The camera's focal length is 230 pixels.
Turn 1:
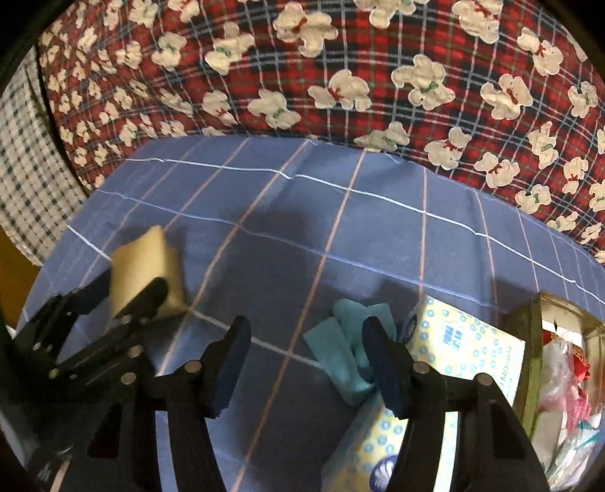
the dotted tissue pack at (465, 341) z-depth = 10.3 cm
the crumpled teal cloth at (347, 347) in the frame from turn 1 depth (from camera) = 14.1 cm
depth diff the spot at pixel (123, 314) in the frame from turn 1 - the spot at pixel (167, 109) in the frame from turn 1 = -20.5 cm
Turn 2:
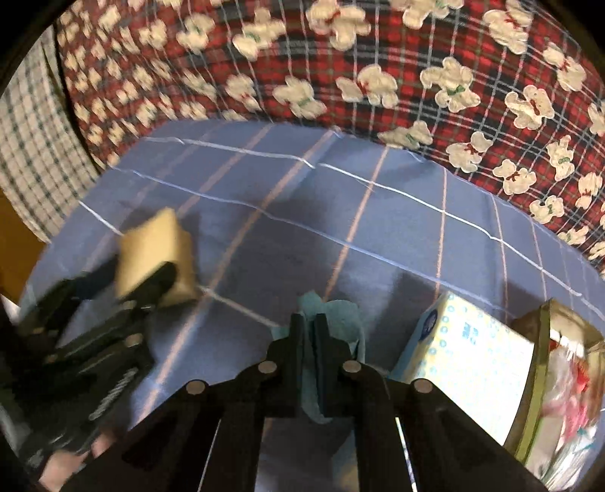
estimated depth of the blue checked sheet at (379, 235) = 20.9 cm
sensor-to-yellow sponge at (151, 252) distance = 13.7 cm
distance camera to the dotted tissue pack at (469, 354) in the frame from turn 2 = 9.9 cm
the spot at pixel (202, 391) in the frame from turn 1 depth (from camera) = 6.5 cm
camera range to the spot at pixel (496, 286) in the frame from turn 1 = 17.9 cm
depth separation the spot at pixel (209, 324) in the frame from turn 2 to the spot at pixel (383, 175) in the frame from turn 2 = 8.7 cm
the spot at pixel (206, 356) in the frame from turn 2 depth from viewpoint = 15.1 cm
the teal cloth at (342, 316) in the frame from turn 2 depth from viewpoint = 13.5 cm
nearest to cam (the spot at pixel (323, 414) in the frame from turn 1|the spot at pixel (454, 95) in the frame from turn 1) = the spot at pixel (323, 414) in the frame from turn 1
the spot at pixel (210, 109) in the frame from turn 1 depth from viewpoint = 29.3 cm
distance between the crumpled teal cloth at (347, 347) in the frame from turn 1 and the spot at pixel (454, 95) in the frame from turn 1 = 28.7 cm
